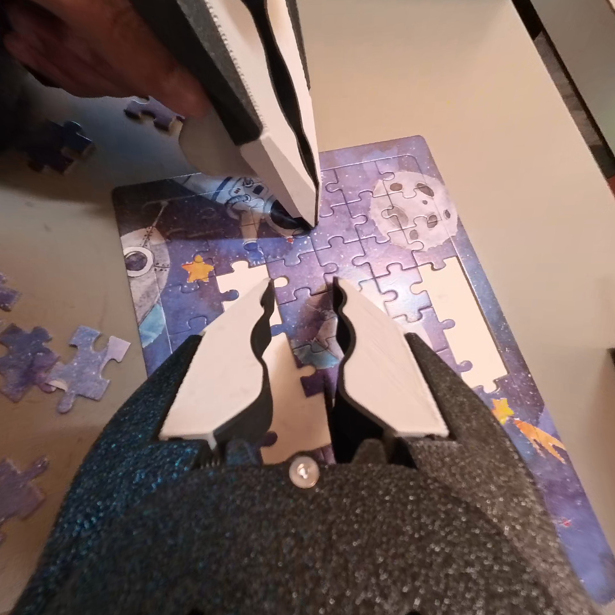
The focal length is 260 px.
(1) Would pixel (61, 313) be farther from the viewpoint than pixel (451, 155)? (Y/N)
Solution: N
(2) What's the straight distance from pixel (196, 461) over to pixel (261, 175)? Answer in a sentence.
Solution: A straight line from pixel (196, 461) to pixel (261, 175) would be 0.115 m long.
(3) Looking at this photo, what's the depth of pixel (82, 396)? Answer in a sentence.
Solution: Pixel (82, 396) sits 0.132 m from the camera.
(4) Say whether pixel (430, 228) is located less than 0.1 m from the camera that shot this. (Y/N)
Solution: N
(5) Estimate depth: pixel (459, 265). Answer in a sentence.
Solution: The camera depth at pixel (459, 265) is 0.174 m.
(6) How much is the distance from pixel (430, 228) to pixel (61, 313)? Answer in a sentence.
Solution: Measured in 3D, the distance from pixel (430, 228) to pixel (61, 313) is 0.228 m.
